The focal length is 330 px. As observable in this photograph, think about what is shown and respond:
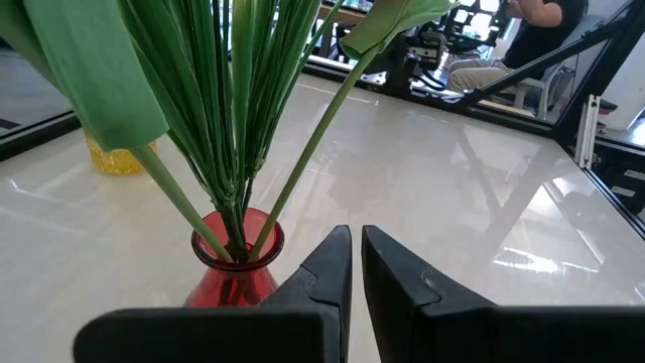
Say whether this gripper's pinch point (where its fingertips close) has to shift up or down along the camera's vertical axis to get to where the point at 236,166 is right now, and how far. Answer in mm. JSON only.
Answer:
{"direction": "up", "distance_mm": 26}

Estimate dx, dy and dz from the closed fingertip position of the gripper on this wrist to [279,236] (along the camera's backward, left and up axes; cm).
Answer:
(-5.4, 3.3, -0.7)

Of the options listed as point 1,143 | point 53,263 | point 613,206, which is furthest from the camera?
point 613,206

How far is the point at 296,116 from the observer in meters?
0.545

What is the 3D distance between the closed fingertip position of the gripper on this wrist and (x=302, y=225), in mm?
223

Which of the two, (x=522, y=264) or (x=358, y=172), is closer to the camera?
(x=522, y=264)

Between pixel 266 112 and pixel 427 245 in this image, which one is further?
pixel 427 245

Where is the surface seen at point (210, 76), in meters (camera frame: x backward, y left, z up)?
(-0.111, 0.040, 0.037)

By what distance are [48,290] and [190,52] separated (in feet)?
0.729

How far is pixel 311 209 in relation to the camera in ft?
1.158

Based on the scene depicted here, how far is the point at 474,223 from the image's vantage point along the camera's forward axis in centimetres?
38.6

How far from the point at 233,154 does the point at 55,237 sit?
0.229 metres

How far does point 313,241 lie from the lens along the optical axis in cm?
31.3

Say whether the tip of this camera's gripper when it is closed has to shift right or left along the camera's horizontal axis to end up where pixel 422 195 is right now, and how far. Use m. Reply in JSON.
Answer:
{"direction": "right", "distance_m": 0.114}

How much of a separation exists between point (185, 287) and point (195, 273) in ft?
0.046

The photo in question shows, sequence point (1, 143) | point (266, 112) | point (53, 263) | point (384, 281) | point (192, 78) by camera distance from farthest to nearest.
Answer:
point (1, 143), point (53, 263), point (266, 112), point (192, 78), point (384, 281)

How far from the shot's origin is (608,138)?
2.367 feet

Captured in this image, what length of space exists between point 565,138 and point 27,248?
0.875m

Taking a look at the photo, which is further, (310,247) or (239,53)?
(310,247)

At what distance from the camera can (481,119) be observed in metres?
0.718

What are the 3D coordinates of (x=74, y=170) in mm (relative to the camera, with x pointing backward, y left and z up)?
(-327, 256, 14)

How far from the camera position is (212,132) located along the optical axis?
4.72 inches

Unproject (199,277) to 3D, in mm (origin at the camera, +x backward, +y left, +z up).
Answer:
(-255, 100, -73)

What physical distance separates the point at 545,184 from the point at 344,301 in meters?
0.565

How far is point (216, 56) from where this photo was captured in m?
0.110

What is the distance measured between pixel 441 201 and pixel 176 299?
12.49 inches

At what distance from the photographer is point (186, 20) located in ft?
0.332
